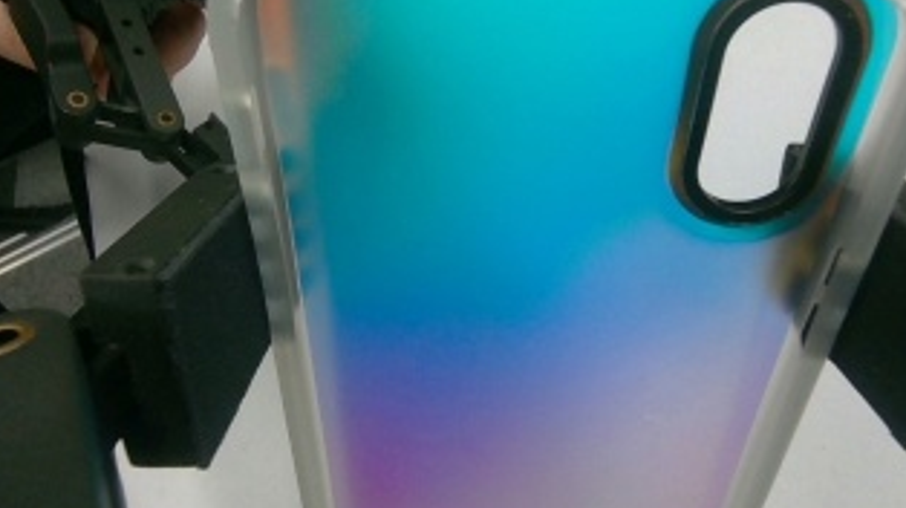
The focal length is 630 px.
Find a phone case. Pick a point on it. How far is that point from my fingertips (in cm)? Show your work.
Where the fingertips would meet: at (536, 232), depth ≈ 11.2 cm
Phone case: at (558, 316), depth ≈ 7.7 cm
Forward = object depth - fingertip depth = 7.7 - 11.2 = -3.5 cm
Right of the fingertips ≈ 0.0 cm
Down from the fingertips ≈ 0.8 cm
Distance = sqrt(forward^2 + right^2 + down^2) = sqrt((-3.5)^2 + 0.0^2 + 0.8^2) = 3.6 cm
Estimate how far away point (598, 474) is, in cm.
9.1
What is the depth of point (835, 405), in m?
0.206
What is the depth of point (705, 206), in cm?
7.0
